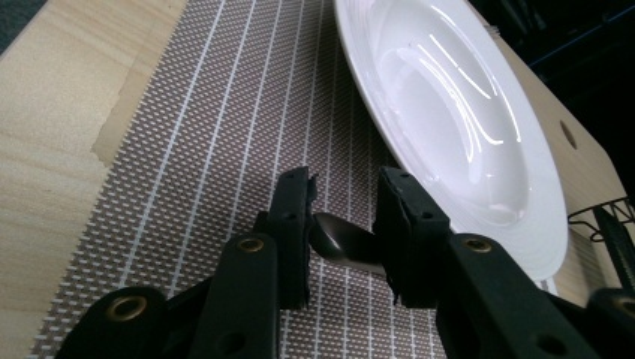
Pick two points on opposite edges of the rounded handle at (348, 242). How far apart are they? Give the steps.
Physical size ≈ 1.2 cm
Edge pixels: (342, 265), (353, 225)
Apparent size = √((353 - 342)² + (265 - 225)²) = 41 px
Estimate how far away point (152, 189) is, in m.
0.095
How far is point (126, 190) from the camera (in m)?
0.091
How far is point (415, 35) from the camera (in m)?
0.226
